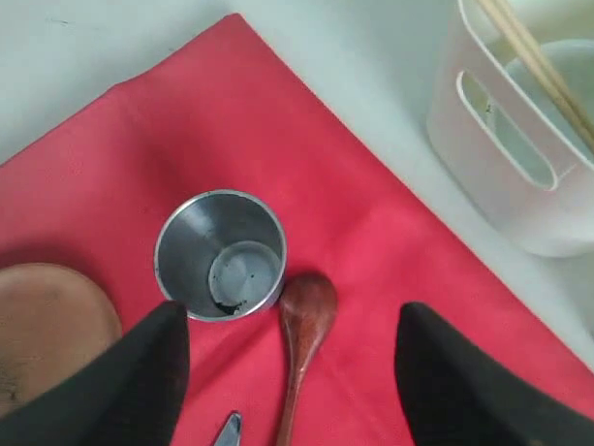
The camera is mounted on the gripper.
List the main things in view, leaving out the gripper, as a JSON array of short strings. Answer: ["cloth", "metal cup", "wooden spoon", "round brown object", "white bin", "wooden sticks", "metallic tip of an object"]
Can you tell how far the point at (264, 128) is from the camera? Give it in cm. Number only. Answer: 37.6
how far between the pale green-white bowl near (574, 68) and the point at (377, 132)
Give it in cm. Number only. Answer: 14.0
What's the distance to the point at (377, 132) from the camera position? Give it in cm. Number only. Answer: 37.9
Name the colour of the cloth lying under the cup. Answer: Bright red
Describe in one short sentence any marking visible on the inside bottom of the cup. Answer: There is a small dark patch near the edge of the cup's inside bottom.
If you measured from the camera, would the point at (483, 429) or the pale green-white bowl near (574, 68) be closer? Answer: point at (483, 429)
